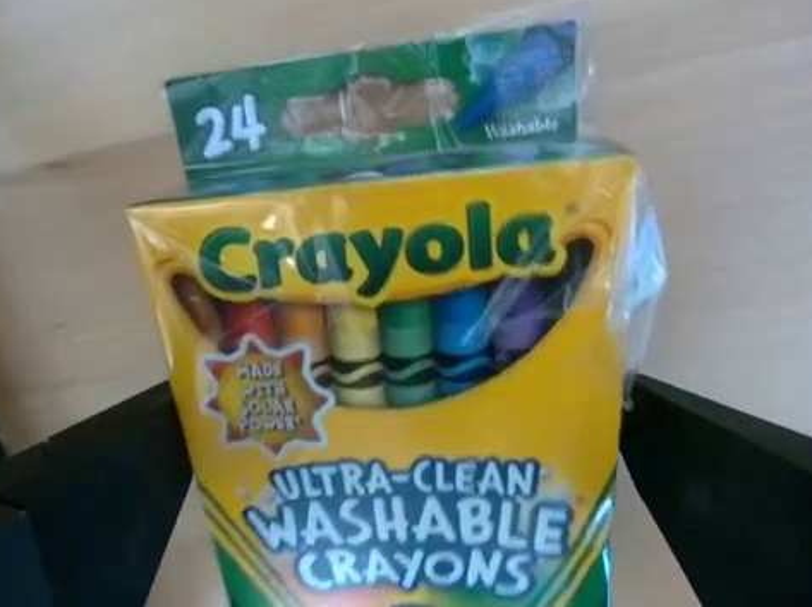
### I want to know how far the Crayola crayon box seen at column 388, row 288 is from the camera.
It's 81 millimetres away.

### Estimate the left/right move needed to align the gripper with the Crayola crayon box seen at column 388, row 288.
Just about 4 millimetres to the left.

### Using the camera on the wrist, should the hand be nudged up or down to point right at the Crayola crayon box seen at column 388, row 288?
Go up.

